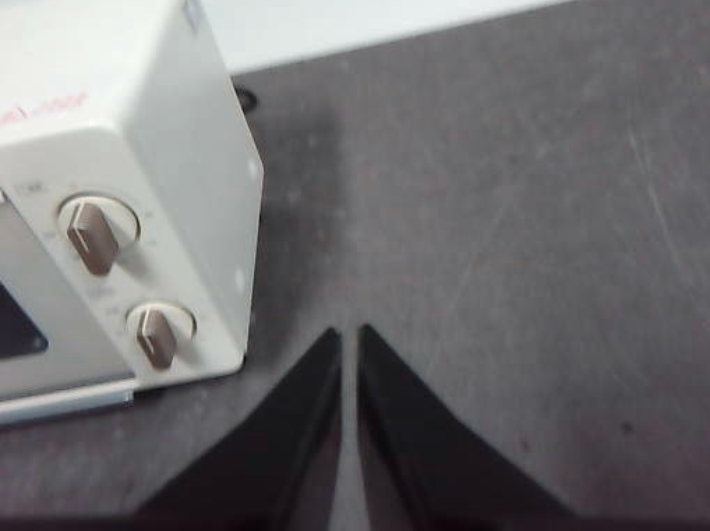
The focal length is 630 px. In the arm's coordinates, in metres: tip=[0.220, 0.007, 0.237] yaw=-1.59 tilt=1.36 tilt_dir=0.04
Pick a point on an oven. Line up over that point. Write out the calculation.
Oven: pixel (71, 198)
Spot straight below the gripper: below the picture
Error right in the picture: about -0.136 m
Error up in the picture: about 0.148 m
Picture right, in the arm's axes = (cos(yaw), sin(yaw)) = (cos(-1.59), sin(-1.59)) = (-0.019, -1.000)
Picture up, in the arm's axes = (-sin(yaw), cos(yaw)) = (1.000, -0.019)
Move = error right * picture right + error up * picture up = -0.136 * (-0.019, -1.000) + 0.148 * (1.000, -0.019) = (0.151, 0.133) m
New position = tip + move = (0.220, 0.007) + (0.151, 0.133) = (0.371, 0.140) m
Distance to move = sqrt(0.151^2 + 0.133^2) = 0.201 m
Lined up already (within 0.02 m)? 0.201 >= 0.02, so no
